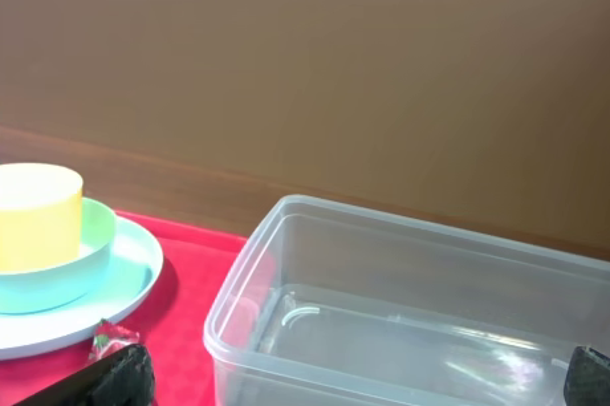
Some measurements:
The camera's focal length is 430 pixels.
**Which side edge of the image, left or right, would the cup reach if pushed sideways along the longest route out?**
right

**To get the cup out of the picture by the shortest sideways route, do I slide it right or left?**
left

